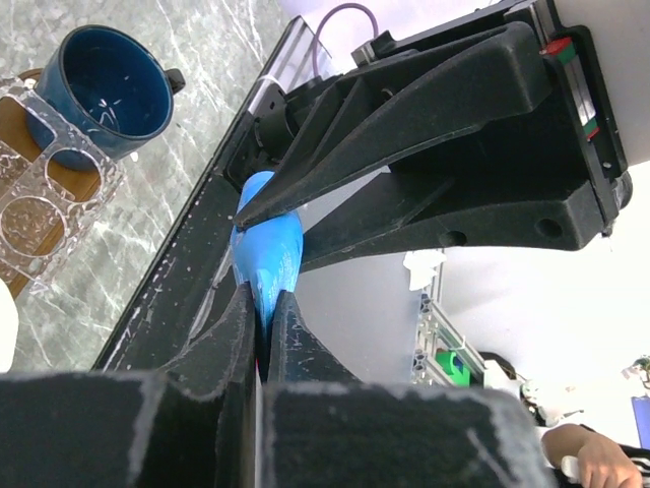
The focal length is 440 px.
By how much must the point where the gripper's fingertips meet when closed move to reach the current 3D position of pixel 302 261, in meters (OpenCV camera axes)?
(0.008, -0.011, 0.036)

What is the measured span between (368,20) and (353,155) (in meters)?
0.676

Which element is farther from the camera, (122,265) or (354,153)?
(122,265)

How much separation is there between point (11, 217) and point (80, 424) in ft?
0.888

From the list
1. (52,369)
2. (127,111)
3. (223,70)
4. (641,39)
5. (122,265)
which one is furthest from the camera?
(223,70)

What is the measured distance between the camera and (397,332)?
0.781 metres

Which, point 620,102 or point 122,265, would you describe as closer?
point 620,102

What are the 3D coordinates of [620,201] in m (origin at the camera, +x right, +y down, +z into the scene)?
(0.095, -0.014, 0.149)

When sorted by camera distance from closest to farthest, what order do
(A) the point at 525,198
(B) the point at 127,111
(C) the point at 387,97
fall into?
(A) the point at 525,198 → (C) the point at 387,97 → (B) the point at 127,111

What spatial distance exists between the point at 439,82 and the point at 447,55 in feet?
0.051

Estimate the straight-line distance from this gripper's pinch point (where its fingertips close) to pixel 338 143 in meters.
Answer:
0.059

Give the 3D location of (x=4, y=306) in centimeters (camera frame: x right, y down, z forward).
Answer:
(-15.9, 3.1, 20.4)

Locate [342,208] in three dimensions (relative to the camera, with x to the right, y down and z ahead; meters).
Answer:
(0.008, -0.016, 0.204)

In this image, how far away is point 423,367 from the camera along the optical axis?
802 millimetres

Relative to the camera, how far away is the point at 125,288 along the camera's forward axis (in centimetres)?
39.8

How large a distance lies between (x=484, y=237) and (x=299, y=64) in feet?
2.077

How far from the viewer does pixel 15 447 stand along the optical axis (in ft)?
0.096

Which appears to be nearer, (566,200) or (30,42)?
(566,200)

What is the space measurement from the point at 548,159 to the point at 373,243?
6.6 centimetres

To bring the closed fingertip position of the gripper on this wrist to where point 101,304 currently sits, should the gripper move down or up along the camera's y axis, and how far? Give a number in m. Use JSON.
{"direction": "down", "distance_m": 0.036}

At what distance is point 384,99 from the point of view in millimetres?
176

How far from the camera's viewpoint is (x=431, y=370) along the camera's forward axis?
2.693 feet

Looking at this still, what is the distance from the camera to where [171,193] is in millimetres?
463

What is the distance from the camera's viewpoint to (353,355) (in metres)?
0.663

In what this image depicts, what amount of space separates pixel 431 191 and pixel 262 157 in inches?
17.02

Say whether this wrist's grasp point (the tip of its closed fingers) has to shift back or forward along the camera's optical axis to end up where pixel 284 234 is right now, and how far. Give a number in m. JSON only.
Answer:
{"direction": "forward", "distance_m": 0.019}

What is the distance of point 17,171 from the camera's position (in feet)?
1.045
